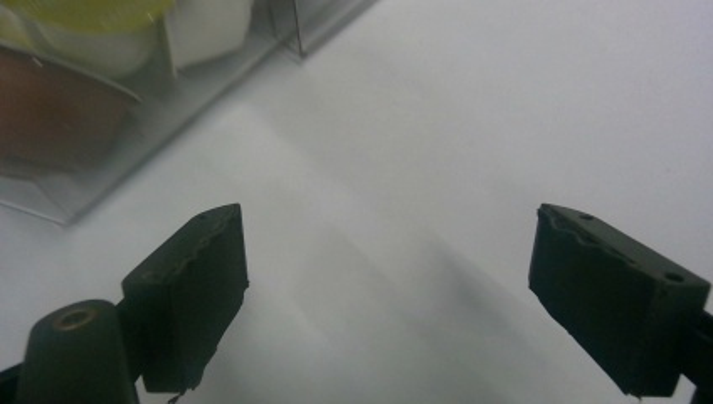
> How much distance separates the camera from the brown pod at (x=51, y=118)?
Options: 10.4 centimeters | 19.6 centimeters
10.4 centimeters
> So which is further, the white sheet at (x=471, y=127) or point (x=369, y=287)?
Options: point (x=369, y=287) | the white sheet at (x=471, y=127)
the white sheet at (x=471, y=127)
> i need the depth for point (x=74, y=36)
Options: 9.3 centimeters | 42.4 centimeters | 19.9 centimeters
9.3 centimeters
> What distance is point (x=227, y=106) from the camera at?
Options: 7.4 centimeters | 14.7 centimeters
14.7 centimeters
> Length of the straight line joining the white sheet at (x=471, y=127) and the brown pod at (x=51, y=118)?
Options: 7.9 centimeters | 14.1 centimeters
14.1 centimeters
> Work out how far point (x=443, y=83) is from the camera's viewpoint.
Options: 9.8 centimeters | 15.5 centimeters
15.5 centimeters
